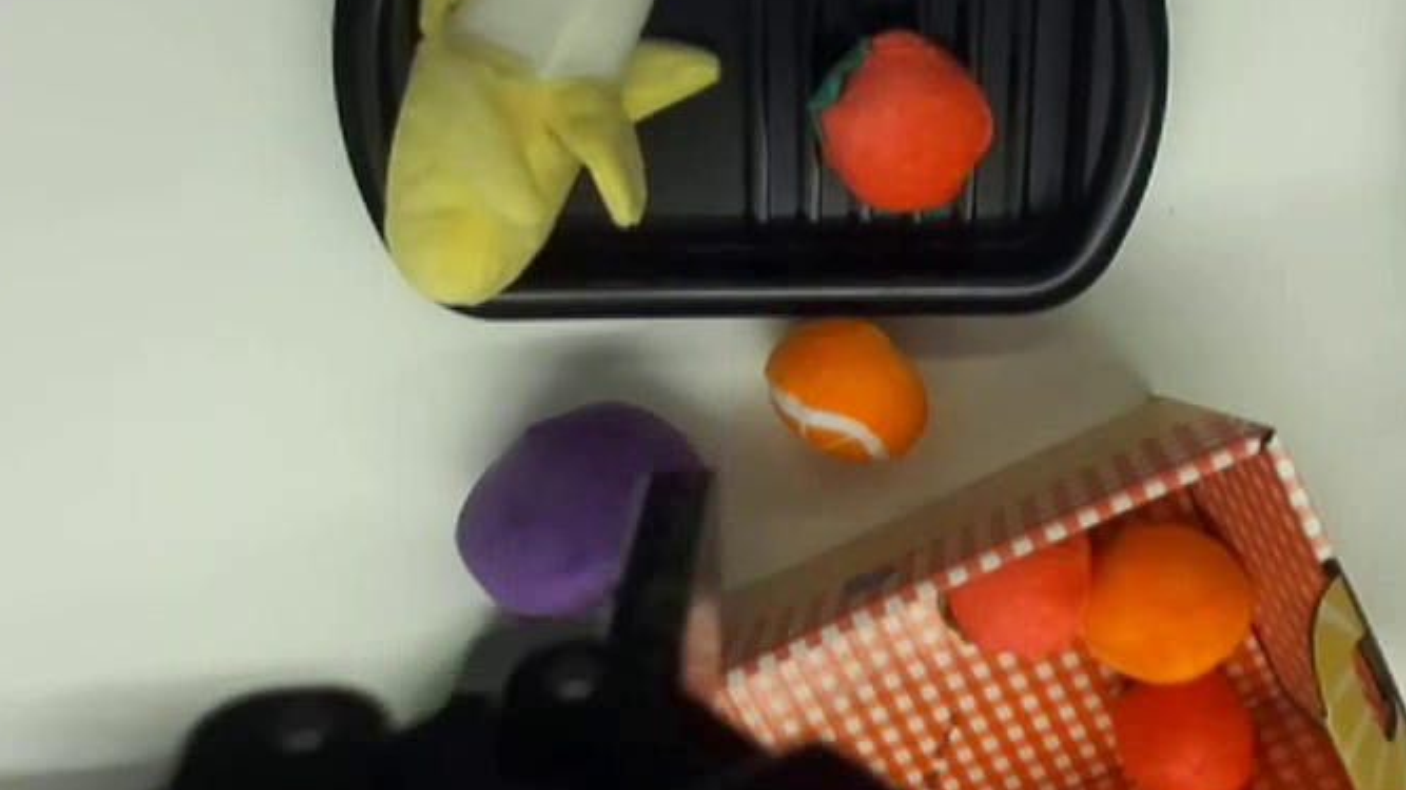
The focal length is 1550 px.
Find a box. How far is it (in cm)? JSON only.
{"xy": [854, 675], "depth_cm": 57.3}
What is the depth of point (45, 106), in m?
0.506
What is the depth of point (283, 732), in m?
0.106
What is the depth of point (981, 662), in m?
0.572
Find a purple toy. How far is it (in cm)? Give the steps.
Pixel: (544, 517)
Endpoints: (495, 603), (638, 407)
Span in the image = sqrt((638 - 495)**2 + (603 - 407)**2) = 243 px
Physical span ~ 7.9 cm
Depth = focal length * physical span / span in the image = 1550 * 7.9 / 243 = 50.4 cm
